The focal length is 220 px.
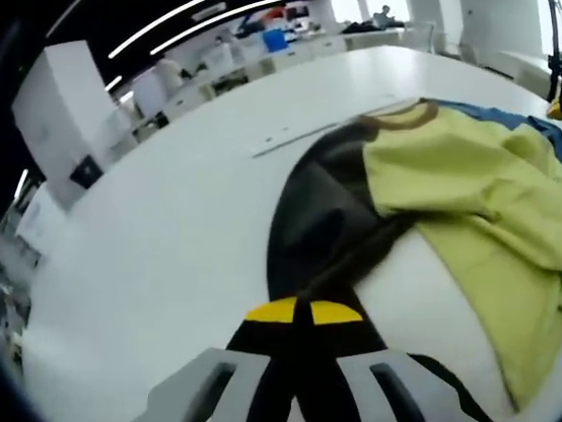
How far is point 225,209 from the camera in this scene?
0.748 ft

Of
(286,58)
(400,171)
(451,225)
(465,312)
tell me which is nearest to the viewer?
(465,312)

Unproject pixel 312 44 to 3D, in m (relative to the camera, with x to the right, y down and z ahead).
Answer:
(0.269, -1.634, 1.631)

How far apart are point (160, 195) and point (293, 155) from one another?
0.227 meters

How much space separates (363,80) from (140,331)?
55.7 centimetres

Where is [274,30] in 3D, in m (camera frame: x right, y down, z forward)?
(-0.117, -1.766, 1.576)

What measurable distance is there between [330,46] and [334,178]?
225.7 cm

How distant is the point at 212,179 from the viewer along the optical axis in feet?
0.929

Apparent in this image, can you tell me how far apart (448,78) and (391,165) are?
1.293 feet

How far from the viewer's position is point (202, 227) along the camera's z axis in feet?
0.726

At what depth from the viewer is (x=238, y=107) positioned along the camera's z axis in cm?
49.6

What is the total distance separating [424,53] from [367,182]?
79.5 cm

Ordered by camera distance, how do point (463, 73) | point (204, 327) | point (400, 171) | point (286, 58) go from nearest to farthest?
point (204, 327), point (400, 171), point (463, 73), point (286, 58)

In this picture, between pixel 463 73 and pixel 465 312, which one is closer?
pixel 465 312

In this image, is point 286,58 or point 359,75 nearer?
point 359,75

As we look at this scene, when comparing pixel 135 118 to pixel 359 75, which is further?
pixel 135 118

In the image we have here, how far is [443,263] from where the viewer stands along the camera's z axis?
4.38 inches

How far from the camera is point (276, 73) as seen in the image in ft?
2.220

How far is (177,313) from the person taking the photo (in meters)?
0.158

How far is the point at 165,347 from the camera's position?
0.138 metres

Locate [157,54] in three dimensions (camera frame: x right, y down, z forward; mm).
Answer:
(-3526, -4231, 4005)

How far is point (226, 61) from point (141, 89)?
85.4 cm

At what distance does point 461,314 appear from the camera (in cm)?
8.5
